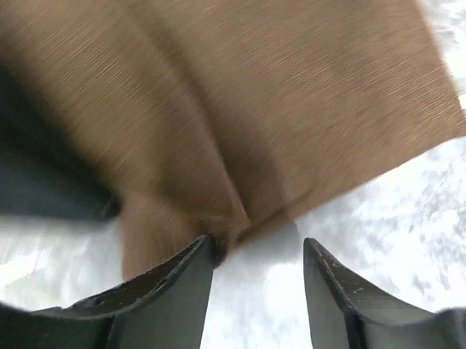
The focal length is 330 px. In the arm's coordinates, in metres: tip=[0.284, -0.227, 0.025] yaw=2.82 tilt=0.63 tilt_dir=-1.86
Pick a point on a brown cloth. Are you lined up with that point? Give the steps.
Brown cloth: pixel (227, 115)
Going straight down, the gripper lands at: (260, 234)
Gap right in the picture: about -0.015 m
Gap up in the picture: about 0.057 m
Picture right, in the arm's axes = (cos(yaw), sin(yaw)) = (cos(2.82), sin(2.82)) = (-0.949, 0.316)
Picture up, in the arm's axes = (-sin(yaw), cos(yaw)) = (-0.316, -0.949)
Move = gap right * picture right + gap up * picture up = -0.015 * (-0.949, 0.316) + 0.057 * (-0.316, -0.949) = (-0.004, -0.059) m
Target = tip + move = (0.284, -0.227) + (-0.004, -0.059) = (0.280, -0.286) m
Distance to move = sqrt((-0.004)^2 + (-0.059)^2) = 0.059 m
Lined up (within 0.02 m)? 0.059 >= 0.02, so no
